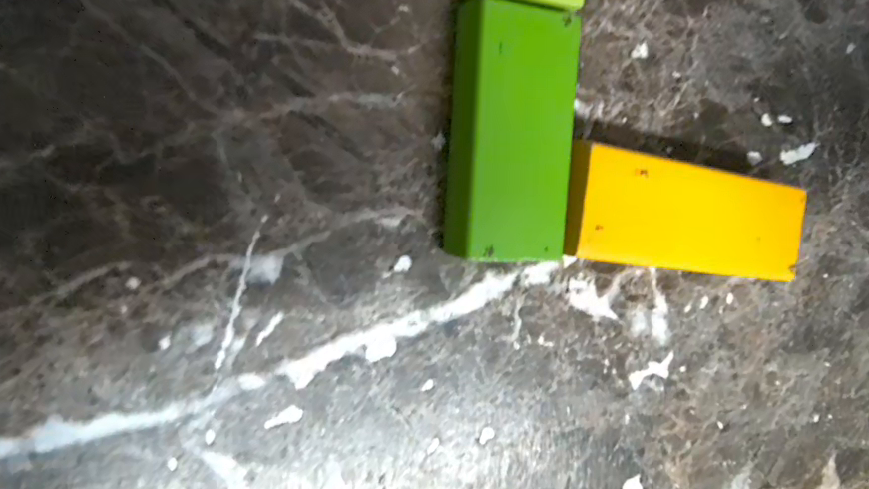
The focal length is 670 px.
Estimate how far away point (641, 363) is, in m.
0.213
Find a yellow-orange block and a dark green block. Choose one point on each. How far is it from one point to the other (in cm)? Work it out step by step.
Yellow-orange block: at (667, 215), depth ≈ 19.4 cm
Dark green block: at (515, 61), depth ≈ 16.7 cm
Gap across the image ≈ 5.7 cm
Depth gap = 19.4 − 16.7 = 2.7 cm
Distance = √(gap across the image² + depth gap²) = √(5.7² + 2.7²) = 6.3 cm
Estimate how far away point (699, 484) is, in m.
0.232
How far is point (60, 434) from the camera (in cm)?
14.1
